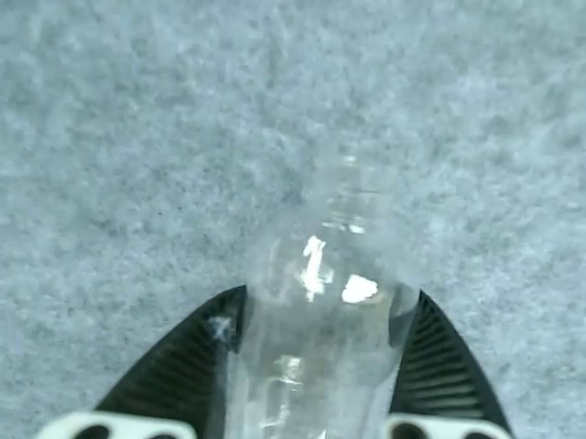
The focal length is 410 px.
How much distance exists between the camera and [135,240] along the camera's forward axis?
0.124 m

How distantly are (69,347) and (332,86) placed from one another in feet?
0.421

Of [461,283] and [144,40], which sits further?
[461,283]

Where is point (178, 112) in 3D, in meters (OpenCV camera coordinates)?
(-0.032, -0.027, 0.106)

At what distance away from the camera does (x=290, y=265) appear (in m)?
0.119

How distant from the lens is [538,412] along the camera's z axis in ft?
0.468

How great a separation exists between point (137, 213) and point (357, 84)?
7.1 centimetres

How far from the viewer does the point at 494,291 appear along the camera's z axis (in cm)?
12.3

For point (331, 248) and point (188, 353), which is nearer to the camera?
point (188, 353)

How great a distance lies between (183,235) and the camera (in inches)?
4.81

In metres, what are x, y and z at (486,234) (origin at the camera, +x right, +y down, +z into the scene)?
(0.051, 0.004, 0.115)

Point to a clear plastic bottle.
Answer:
(333, 274)

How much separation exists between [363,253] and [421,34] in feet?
0.186

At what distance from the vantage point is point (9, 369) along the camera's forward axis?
0.154m

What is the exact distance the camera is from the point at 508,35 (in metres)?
0.093

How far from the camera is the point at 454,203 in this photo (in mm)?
112

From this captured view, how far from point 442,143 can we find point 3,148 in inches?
4.66
